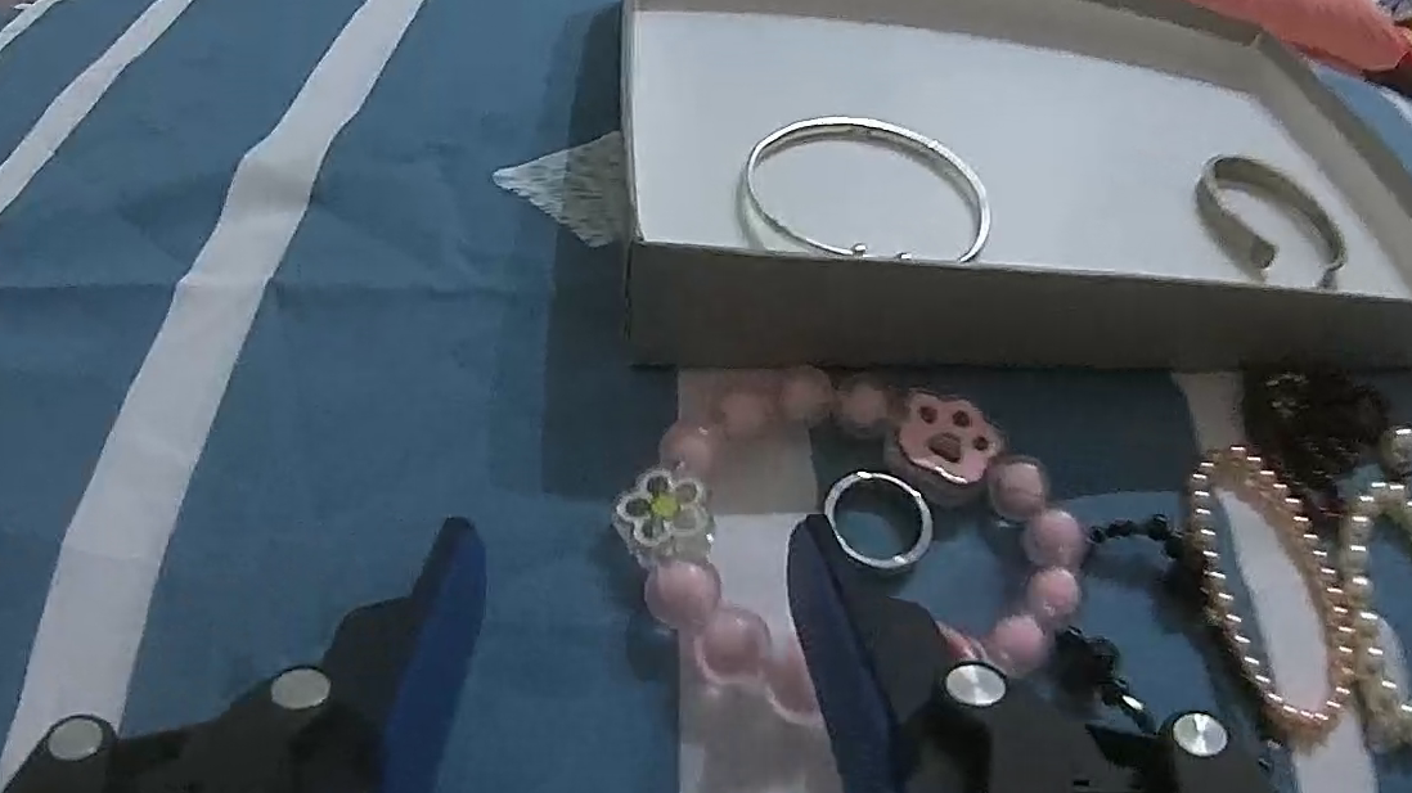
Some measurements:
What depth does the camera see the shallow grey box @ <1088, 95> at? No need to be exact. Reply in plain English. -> The estimated depth of the shallow grey box @ <1088, 95> from the camera is 27 cm.
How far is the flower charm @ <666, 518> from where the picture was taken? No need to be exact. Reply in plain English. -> The estimated depth of the flower charm @ <666, 518> from the camera is 14 cm.
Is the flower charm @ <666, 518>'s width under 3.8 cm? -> Yes
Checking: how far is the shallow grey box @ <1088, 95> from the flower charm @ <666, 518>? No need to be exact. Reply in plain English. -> The estimated distance from the flower charm @ <666, 518> to the shallow grey box @ <1088, 95> is 25 cm.
